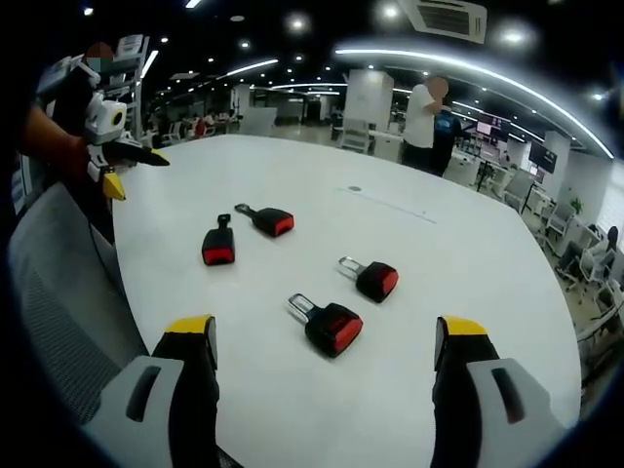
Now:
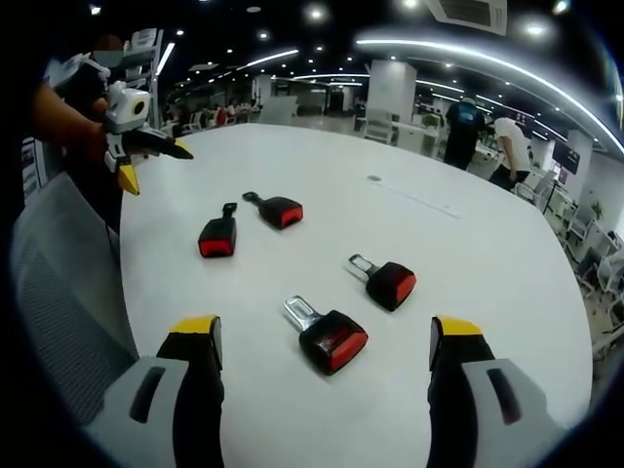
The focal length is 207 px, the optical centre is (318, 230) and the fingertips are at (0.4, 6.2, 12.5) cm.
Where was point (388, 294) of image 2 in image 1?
[375, 289]
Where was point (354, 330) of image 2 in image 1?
[351, 317]
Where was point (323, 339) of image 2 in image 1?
[327, 326]
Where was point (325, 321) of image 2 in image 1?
[325, 312]
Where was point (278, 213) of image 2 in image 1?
[272, 222]
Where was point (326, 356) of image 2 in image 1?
[330, 339]
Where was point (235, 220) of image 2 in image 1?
[232, 230]
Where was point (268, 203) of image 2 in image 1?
[261, 214]
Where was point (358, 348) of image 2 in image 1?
[356, 332]
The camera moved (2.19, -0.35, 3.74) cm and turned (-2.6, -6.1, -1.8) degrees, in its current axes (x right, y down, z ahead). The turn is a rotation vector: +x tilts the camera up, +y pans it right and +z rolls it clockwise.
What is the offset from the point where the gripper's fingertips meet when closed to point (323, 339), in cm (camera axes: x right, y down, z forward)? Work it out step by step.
In image 1: (327, 326)
Lens distortion: small
With the camera's turn undone = (327, 326) rotated by (2.6, 6.1, 1.8) degrees = (346, 316)
Disparity in x = 346 - 323 = 23 px
Pixels from centre = 346 - 318 = 28 px
Depth = (focal length · move right - pixels from centre · move ahead) / disparity = (207 · 2.19 - 28 · 3.74) / 23 = (453.33 - 104.72) / 23 = 348.61 / 23 = 15.2 cm
Right of the camera ≈ 0.5 cm
Down from the camera ≈ 9.0 cm
From the fingertips = (right, down, depth) - fingertips = (0.5, 9.0, 15.2) - (0.4, 6.2, 12.5) = (0.1, 2.8, 2.7) cm
Between the fingers? no
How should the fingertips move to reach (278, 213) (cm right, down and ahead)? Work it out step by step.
In image 1: (272, 222)
Lens distortion: small
With the camera's turn undone = (272, 222) rotated by (2.6, 6.1, 1.8) degrees = (295, 212)
Disparity in x = 295 - 278 = 17 px
Pixels from centre = 295 - 318 = -23 px
Depth = (focal length · move right - pixels from centre · move ahead) / disparity = (207 · 2.19 - (-23) · 3.74) / 17 = (453.33 - (-86.02)) / 17 = 539.35 / 17 = 31.7 cm
Right of the camera = (x - centre x) · depth / focal length = (278 - 318) · 31.7 / 207 = -6.1 cm
Down from the camera = (y - centre y) · depth / focal length = (213 - 230) · 31.7 / 207 = -2.6 cm
From the fingertips = (right, down, depth) - fingertips = (-6.1, -2.6, 31.7) - (0.4, 6.2, 12.5) = (-6.5, -8.8, 19.2) cm
Between the fingers? no
